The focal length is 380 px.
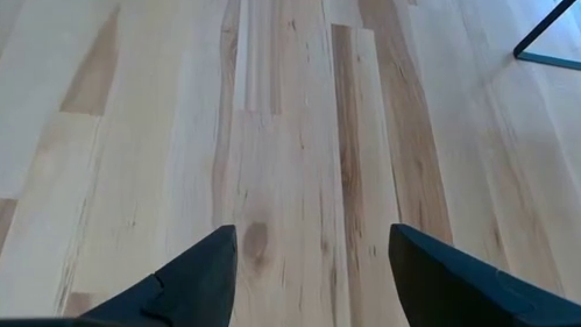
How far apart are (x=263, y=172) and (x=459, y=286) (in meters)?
0.219

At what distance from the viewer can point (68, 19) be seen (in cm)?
31.0

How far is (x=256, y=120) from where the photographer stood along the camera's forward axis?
0.995ft

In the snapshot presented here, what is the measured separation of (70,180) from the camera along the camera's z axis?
250mm

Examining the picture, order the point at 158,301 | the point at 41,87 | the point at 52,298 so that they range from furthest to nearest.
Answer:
the point at 41,87 → the point at 52,298 → the point at 158,301

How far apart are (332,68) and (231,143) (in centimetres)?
12.4

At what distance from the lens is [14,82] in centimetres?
27.4

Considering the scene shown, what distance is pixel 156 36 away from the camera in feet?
1.055

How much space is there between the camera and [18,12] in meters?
0.303

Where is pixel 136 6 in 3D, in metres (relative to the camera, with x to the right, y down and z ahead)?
(-0.136, -0.139, 0.332)

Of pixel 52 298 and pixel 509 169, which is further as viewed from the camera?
pixel 509 169

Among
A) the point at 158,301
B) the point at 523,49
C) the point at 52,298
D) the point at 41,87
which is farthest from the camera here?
the point at 523,49

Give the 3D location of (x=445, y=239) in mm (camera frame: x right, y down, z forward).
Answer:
(119, 59, 290)

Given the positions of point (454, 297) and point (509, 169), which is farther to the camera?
point (509, 169)

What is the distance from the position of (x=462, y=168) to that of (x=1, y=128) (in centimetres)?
35.7

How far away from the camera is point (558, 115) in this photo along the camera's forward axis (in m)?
0.380

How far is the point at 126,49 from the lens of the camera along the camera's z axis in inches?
12.15

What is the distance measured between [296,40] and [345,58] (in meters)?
0.049

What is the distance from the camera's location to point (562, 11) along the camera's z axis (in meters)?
0.358

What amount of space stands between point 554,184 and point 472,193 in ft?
0.292

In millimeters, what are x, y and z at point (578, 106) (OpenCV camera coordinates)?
(296, -59, 393)

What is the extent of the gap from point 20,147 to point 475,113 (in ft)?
1.236
